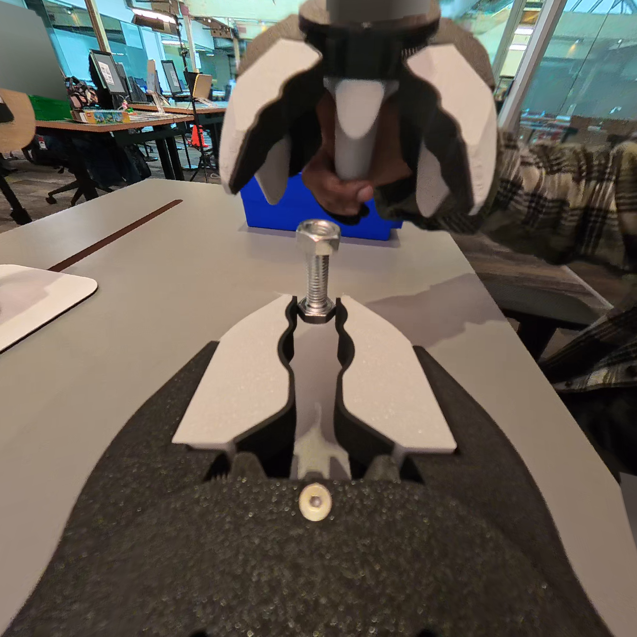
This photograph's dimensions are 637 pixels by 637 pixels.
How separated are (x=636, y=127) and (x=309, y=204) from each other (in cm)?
310.3

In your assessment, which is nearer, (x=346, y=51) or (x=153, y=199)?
(x=346, y=51)

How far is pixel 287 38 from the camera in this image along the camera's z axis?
0.430ft

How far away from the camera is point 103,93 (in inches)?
100.43

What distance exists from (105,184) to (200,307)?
3.023 m

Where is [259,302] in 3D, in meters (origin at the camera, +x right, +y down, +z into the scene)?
(-0.072, -0.019, 0.327)

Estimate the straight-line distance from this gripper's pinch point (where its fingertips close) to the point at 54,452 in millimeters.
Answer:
210

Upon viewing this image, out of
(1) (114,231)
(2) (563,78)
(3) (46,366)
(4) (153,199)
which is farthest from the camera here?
(2) (563,78)

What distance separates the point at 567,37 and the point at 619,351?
424.4 cm

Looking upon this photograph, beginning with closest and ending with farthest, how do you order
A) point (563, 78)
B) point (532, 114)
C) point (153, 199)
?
1. point (153, 199)
2. point (563, 78)
3. point (532, 114)

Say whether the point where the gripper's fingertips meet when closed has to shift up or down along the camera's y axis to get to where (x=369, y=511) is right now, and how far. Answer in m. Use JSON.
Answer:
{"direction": "down", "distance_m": 0.045}

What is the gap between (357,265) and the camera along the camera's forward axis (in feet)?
1.366

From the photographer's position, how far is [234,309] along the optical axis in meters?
0.314

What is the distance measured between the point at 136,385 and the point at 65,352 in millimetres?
88

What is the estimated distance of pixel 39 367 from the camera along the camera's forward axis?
236 millimetres

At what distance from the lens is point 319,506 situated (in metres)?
0.052

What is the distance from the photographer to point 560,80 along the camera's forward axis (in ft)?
8.960

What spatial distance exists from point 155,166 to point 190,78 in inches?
55.56

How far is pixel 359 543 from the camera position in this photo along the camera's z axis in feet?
0.146

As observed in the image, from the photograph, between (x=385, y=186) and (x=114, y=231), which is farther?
(x=114, y=231)

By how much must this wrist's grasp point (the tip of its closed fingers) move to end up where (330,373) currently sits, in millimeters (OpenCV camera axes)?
(12, 61, 106)

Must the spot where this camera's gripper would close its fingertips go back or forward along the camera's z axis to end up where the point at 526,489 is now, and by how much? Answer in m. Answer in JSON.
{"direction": "back", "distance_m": 0.088}

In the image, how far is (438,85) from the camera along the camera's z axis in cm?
11.0

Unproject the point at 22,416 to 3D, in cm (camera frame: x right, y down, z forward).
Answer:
(-22.3, 7.4, 20.1)

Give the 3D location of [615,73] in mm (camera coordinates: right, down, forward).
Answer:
(2531, -2088, 2275)

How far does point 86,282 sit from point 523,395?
49.6cm

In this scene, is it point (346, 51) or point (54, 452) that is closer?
point (346, 51)
